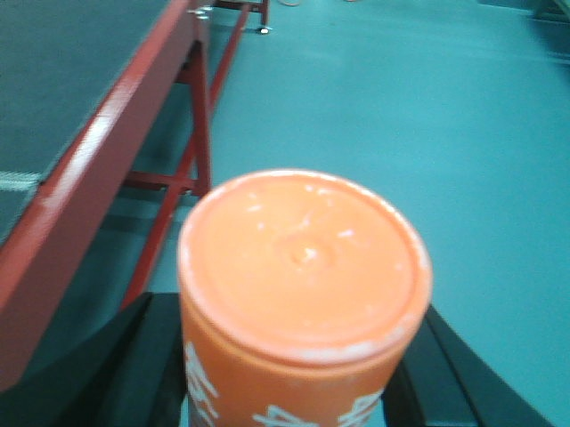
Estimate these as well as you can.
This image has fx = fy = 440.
What's the range from the camera to the orange canister at column 303, row 263? No need to be exact. Say it as you would aloud.
=> Ninety-two millimetres
What is the distance between the camera and point column 309, row 156? No need to be exact. Say it as you would aloud.
=> One thousand seven hundred ninety-one millimetres
Is point column 496, row 237 in front of point column 511, row 92, as seen from the camera?
=> Yes
